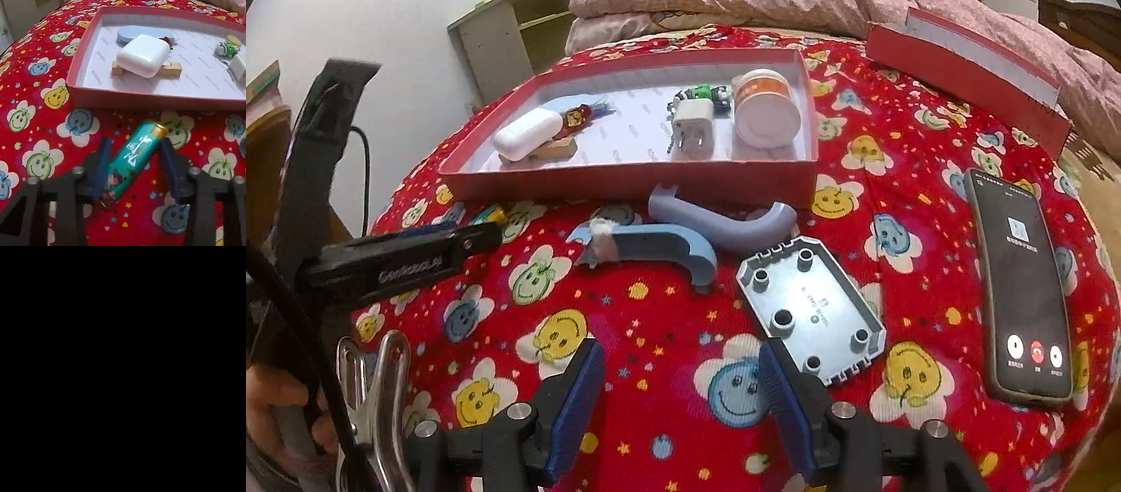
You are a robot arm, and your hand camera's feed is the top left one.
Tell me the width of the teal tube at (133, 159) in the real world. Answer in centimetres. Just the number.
2.2

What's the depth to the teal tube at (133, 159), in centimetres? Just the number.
10.6

